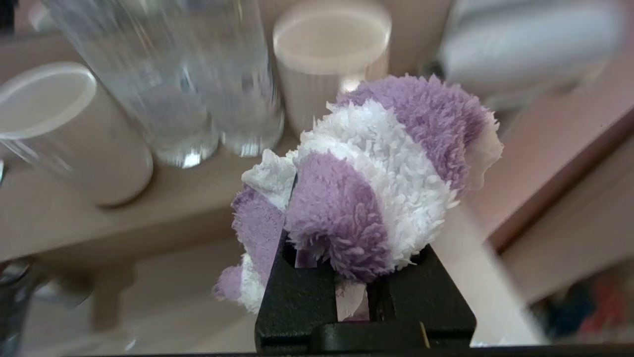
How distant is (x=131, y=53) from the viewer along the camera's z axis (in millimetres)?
217

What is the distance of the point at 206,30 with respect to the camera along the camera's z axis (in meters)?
0.212

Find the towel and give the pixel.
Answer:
(376, 174)

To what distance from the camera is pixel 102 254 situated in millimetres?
511

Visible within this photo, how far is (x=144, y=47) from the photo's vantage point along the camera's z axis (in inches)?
8.50

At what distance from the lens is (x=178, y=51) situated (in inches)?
8.79

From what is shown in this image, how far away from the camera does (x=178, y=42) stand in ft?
0.713
